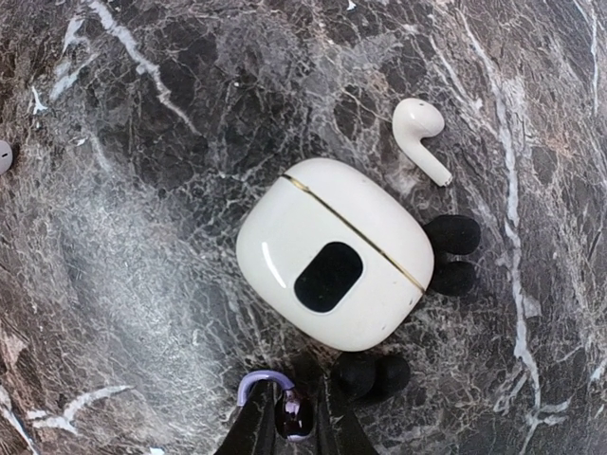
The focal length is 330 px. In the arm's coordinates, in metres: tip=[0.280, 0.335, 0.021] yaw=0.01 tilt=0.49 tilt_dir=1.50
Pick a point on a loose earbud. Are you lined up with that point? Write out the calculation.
Loose earbud: at (421, 133)
Going straight down, the gripper lands at: (294, 381)
Offset right in the picture ~ 0.042 m
Offset up in the picture ~ 0.083 m
Picture right, in the arm's axes = (cos(yaw), sin(yaw)) = (cos(0.01), sin(0.01)) = (1.000, 0.010)
Picture up, in the arm's axes = (-sin(yaw), cos(yaw)) = (-0.010, 1.000)
Move = offset right * picture right + offset up * picture up = 0.042 * (1.000, 0.010) + 0.083 * (-0.010, 1.000) = (0.041, 0.083) m
Target = tip + move = (0.280, 0.335) + (0.041, 0.083) = (0.321, 0.418) m
Length of the move = sqrt(0.041**2 + 0.083**2) = 0.093 m
Lined up (within 0.02 m)? 0.093 >= 0.02, so no
